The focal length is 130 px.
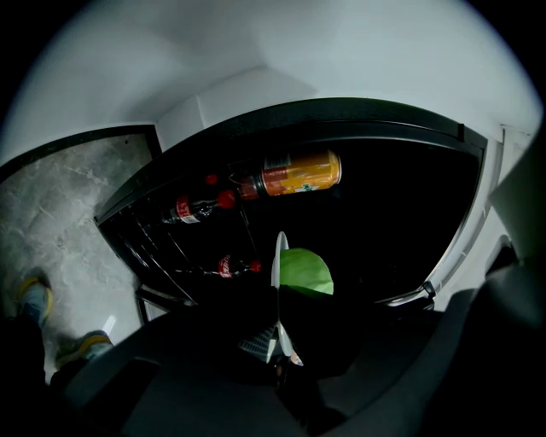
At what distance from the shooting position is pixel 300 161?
12.9 cm

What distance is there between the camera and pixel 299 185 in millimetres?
139

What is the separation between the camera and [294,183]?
0.452 feet

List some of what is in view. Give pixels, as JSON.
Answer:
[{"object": "grey speckled stone floor", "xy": [60, 206]}]
